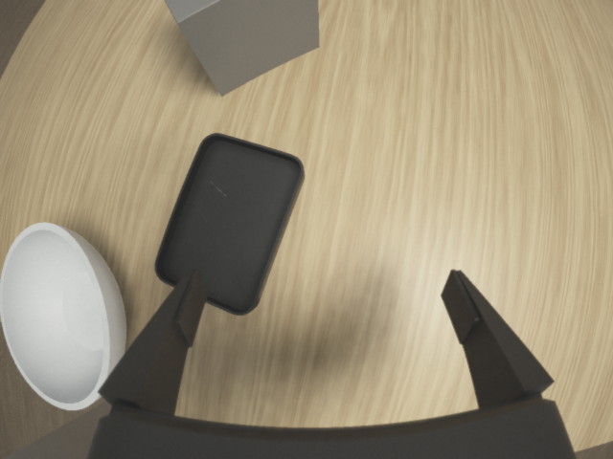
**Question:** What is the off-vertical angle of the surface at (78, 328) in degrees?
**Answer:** about 90°

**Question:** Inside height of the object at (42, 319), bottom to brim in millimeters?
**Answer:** about 45mm

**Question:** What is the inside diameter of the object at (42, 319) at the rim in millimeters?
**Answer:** about 112mm

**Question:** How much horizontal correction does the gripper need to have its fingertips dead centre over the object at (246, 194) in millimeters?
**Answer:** about 69mm

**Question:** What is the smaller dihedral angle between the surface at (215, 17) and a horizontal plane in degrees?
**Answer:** about 90°

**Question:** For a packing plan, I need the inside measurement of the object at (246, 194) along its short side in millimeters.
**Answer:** about 66mm

